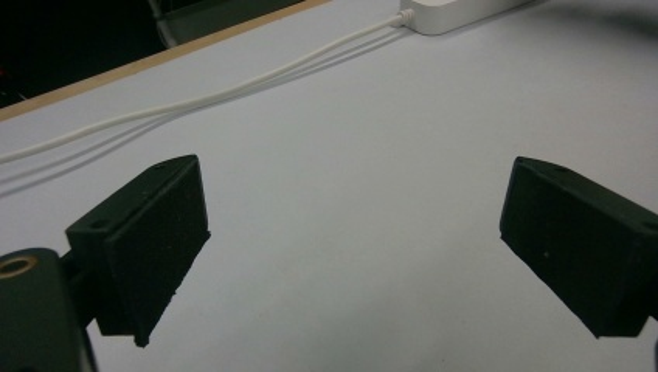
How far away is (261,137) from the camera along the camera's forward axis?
0.278 metres

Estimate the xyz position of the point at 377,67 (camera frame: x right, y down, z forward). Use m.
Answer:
(0.048, -0.118, 0.332)

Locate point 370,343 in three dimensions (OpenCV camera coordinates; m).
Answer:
(0.019, 0.072, 0.153)

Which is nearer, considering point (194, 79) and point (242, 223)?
point (242, 223)

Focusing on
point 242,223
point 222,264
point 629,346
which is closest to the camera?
point 629,346

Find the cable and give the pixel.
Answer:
(193, 99)

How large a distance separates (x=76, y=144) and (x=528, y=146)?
14.89 inches

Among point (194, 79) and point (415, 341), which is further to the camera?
point (194, 79)

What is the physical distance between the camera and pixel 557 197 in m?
0.076

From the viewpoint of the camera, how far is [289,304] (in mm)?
172

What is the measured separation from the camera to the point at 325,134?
26.9 centimetres

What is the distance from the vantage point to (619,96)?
0.826 feet

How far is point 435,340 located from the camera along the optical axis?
5.90 inches

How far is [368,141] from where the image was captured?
0.255m

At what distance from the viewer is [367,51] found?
0.360 meters

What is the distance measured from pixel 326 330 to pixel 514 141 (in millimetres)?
179

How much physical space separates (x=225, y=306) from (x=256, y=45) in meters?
0.337

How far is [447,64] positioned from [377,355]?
0.272 meters
